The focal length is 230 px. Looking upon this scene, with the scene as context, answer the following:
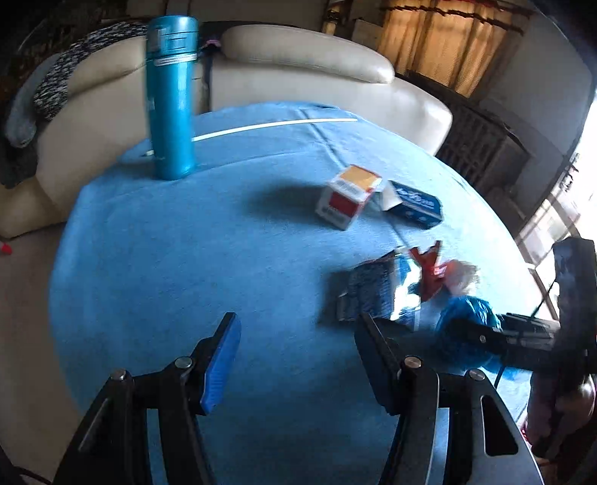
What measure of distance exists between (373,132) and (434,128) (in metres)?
0.368

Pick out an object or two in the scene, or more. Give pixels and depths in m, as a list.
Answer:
- blue carton (417,205): 0.296 m

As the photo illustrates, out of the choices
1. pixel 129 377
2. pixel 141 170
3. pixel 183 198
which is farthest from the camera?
pixel 141 170

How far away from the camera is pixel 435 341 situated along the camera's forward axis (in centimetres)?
19.0

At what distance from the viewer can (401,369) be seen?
0.069m

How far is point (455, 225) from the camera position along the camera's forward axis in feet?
1.168

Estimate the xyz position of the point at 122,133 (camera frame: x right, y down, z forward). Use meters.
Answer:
(-0.541, -0.352, 0.509)

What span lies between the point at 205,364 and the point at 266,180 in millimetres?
279

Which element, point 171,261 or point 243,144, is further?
point 243,144

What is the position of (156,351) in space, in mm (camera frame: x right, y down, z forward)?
(-112, 84, 144)

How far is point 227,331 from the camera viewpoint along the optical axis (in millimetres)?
96

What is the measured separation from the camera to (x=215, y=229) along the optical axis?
0.787ft

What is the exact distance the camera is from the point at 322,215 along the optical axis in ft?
0.926

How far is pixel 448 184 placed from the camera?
0.483 m

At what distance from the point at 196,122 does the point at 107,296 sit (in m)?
0.417

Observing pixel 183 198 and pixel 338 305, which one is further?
pixel 183 198

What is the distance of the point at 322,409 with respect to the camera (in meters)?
0.142

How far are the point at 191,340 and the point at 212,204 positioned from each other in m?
0.164
